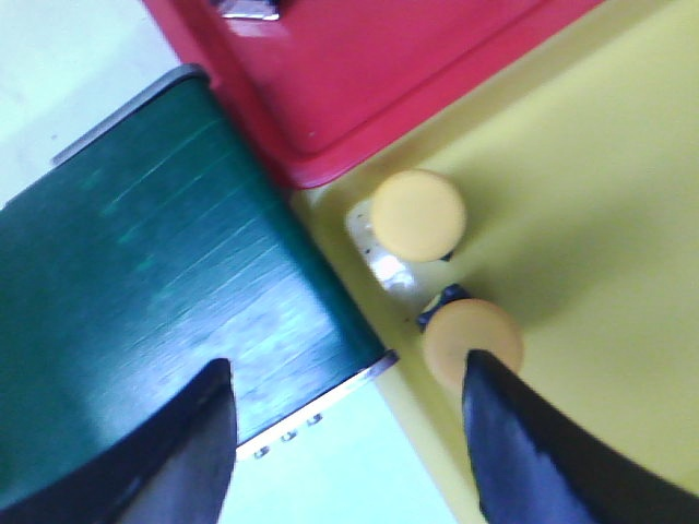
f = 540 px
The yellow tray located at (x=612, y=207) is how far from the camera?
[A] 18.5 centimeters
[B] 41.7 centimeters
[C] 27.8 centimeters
[C]
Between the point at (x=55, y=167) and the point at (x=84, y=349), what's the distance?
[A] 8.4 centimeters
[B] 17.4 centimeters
[A]
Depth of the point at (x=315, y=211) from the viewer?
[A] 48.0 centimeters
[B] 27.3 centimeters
[B]
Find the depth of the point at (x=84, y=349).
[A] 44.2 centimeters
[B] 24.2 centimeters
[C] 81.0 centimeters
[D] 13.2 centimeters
[B]
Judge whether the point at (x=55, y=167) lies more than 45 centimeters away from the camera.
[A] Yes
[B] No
[B]
